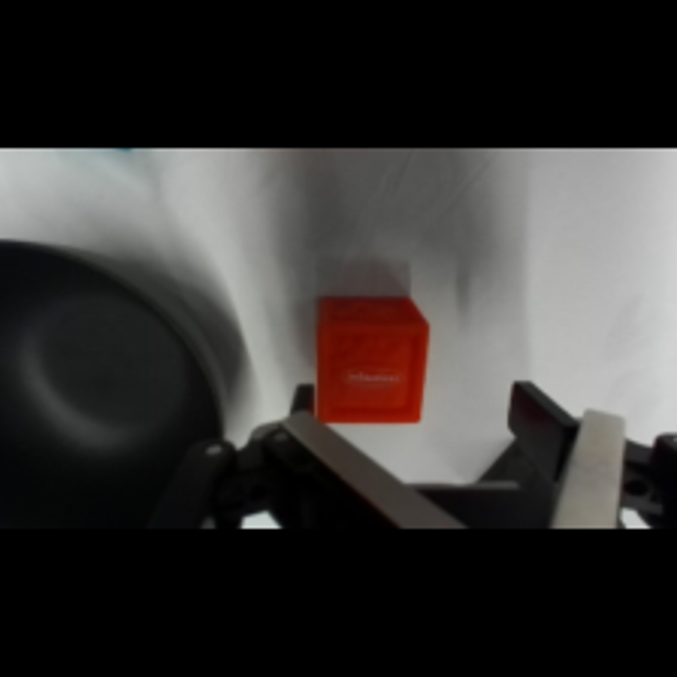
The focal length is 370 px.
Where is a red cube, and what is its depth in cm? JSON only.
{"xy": [373, 355], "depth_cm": 18.6}
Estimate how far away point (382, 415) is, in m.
0.199
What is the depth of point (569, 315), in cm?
23.2
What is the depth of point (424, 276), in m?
0.221
